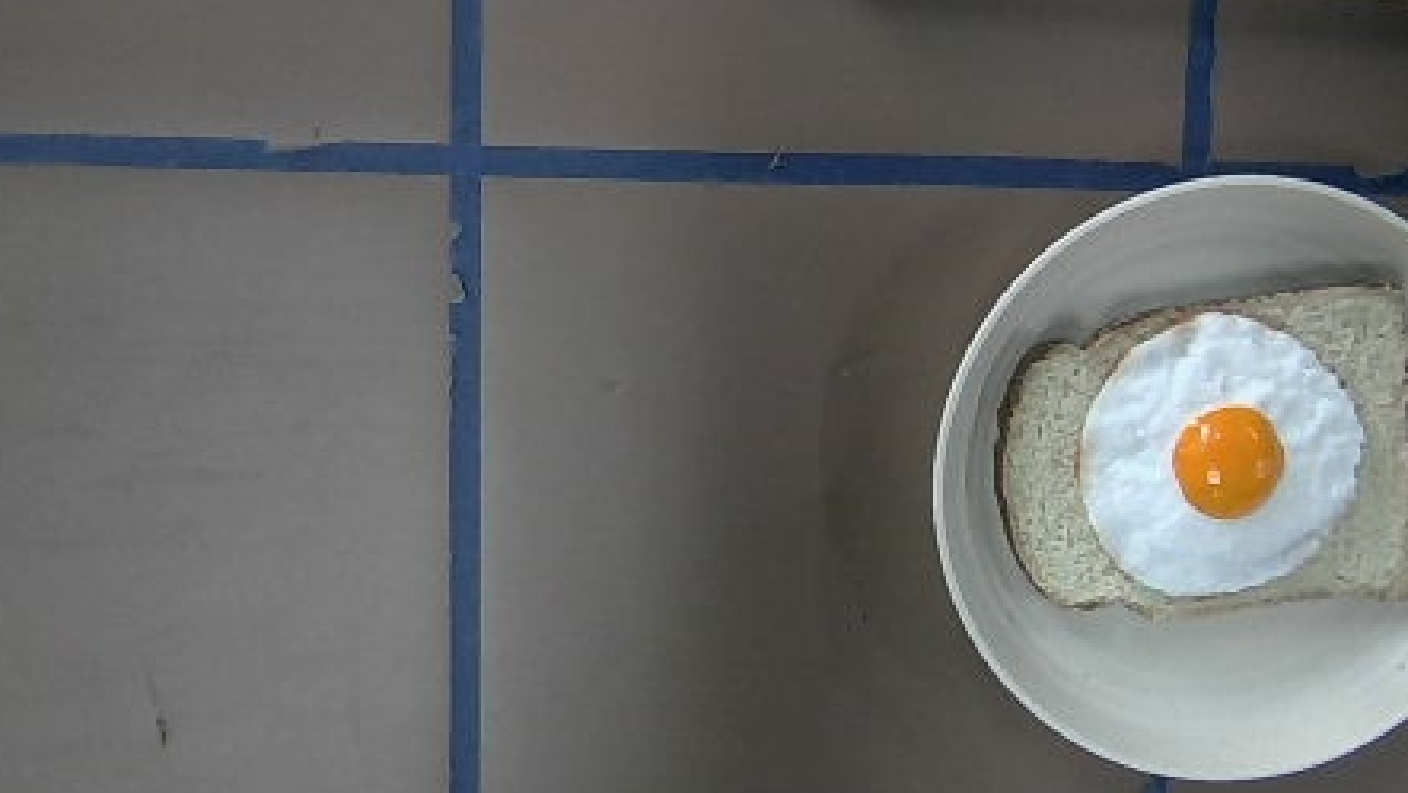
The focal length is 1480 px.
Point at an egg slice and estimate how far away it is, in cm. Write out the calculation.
Location: (1221, 434)
Opposite edges: (1114, 560), (1317, 357)
Size in the image = √((1317 − 1114)² + (560 − 357)²) = 287 px
Physical size ≈ 9.2 cm
Depth = focal length × physical size ÷ size in the image = 1480 × 9.2 ÷ 287 = 47.4 cm
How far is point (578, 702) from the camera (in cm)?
50.7
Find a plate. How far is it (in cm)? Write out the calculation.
Location: (1250, 689)
Opposite edges: (1234, 176), (1234, 778)
Size in the image = 778 − 176 = 602 px
Physical size ≈ 20.0 cm
Depth = focal length × physical size ÷ size in the image = 1480 × 20.0 ÷ 602 = 49.2 cm
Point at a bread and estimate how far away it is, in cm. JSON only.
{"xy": [1349, 323], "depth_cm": 48.1}
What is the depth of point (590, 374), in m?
0.49
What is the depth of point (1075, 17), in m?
0.48
